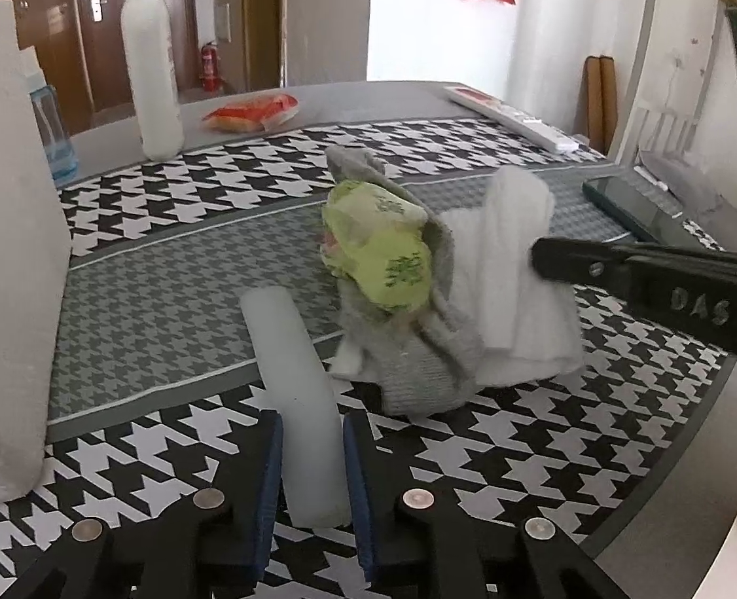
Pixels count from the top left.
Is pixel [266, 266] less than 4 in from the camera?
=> no
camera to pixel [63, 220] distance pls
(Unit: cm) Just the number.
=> 18.2
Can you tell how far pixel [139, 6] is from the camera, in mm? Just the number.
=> 200
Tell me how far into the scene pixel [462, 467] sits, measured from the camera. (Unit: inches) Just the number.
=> 5.2
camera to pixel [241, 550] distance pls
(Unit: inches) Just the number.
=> 2.4
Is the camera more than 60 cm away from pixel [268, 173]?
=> no
